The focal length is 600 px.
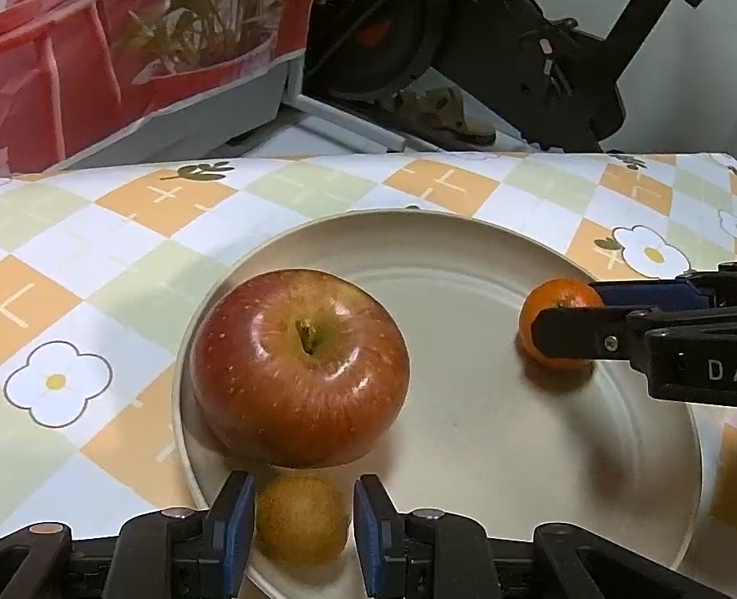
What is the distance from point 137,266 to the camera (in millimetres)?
260

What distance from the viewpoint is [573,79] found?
1034 millimetres

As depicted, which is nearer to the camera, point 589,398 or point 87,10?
point 589,398

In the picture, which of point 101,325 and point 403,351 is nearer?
point 403,351

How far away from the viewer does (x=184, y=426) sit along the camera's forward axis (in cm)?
17.6

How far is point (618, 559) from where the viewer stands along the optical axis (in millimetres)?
84

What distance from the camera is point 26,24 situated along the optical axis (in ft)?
1.98

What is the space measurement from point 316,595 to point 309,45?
4.187 ft

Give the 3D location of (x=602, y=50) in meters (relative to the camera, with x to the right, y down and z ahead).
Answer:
(0.434, -0.456, 0.968)

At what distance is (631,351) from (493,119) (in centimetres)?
131.2

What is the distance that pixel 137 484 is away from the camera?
0.606ft

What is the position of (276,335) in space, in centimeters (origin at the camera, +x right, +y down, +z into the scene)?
(-2.5, 1.0, 16.5)

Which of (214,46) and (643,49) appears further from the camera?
(643,49)

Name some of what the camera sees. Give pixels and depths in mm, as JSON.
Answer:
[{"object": "plate", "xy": [513, 446], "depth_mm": 219}, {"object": "apple", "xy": [301, 366], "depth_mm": 163}]

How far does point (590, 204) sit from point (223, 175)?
8.91 inches

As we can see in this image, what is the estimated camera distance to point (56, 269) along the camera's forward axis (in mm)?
249

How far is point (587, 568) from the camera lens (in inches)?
3.42

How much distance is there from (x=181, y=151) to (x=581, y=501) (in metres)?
1.00
